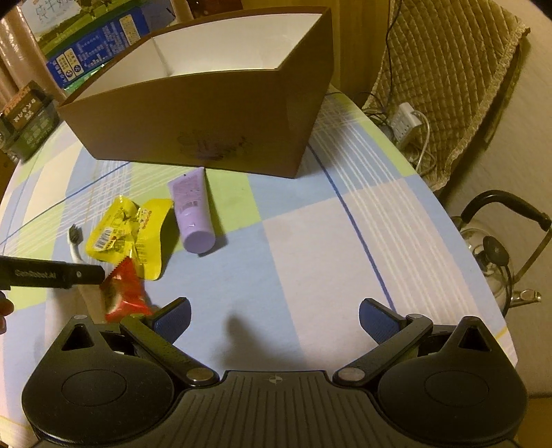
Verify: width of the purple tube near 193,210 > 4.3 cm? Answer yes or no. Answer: No
